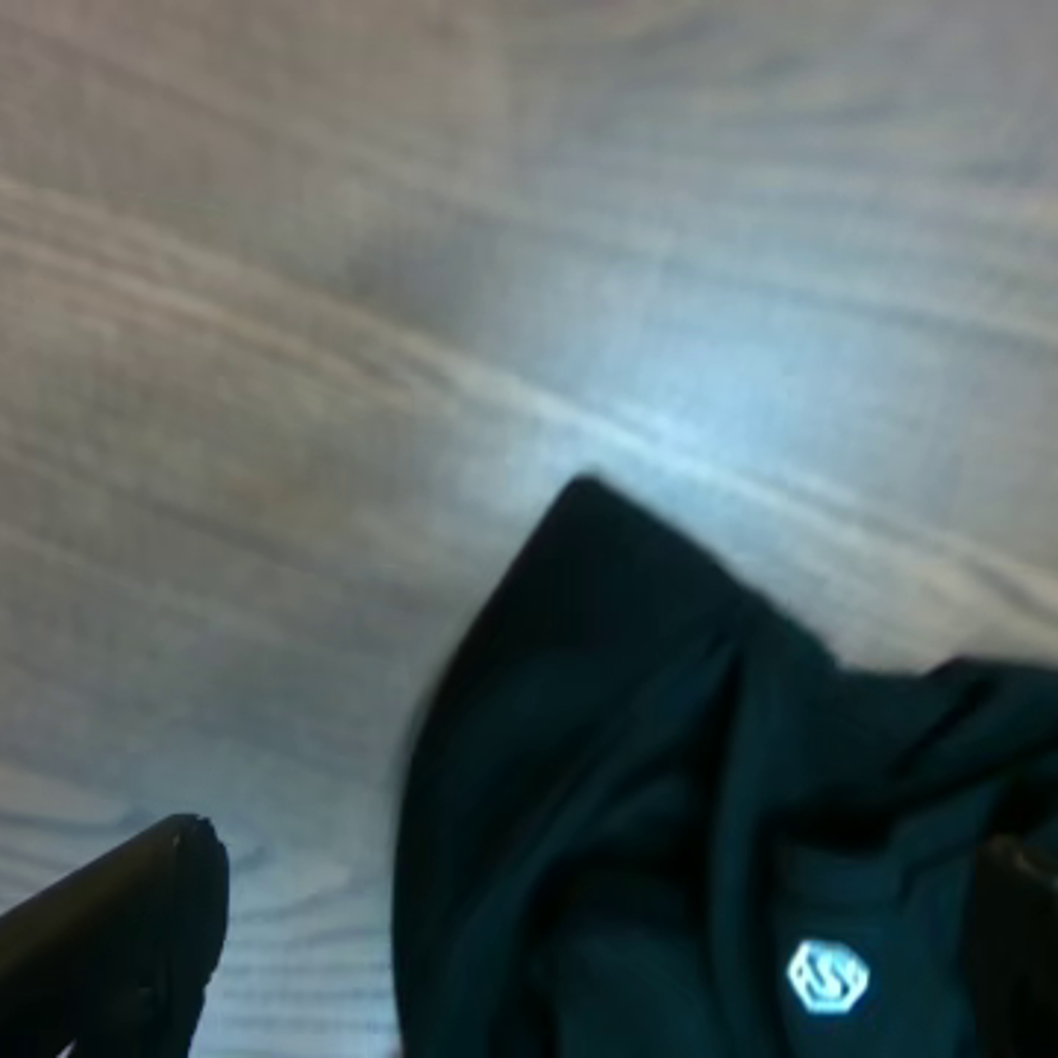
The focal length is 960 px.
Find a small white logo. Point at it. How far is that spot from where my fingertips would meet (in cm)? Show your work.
Where the fingertips would meet: at (592, 869), depth ≈ 9.5 cm
Small white logo: at (824, 965), depth ≈ 24.9 cm
Forward = object depth - fingertip depth = 24.9 - 9.5 = 15.4 cm
Right of the fingertips ≈ 5.9 cm
Down from the fingertips ≈ 8.0 cm
Total distance = √(forward² + right² + down²) = √(15.4² + 5.9² + 8.0²) = 18.3 cm
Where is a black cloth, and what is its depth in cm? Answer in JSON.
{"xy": [695, 797], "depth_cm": 28.2}
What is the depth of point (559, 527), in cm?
29.4
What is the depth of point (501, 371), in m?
0.288
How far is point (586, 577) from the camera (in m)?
0.294
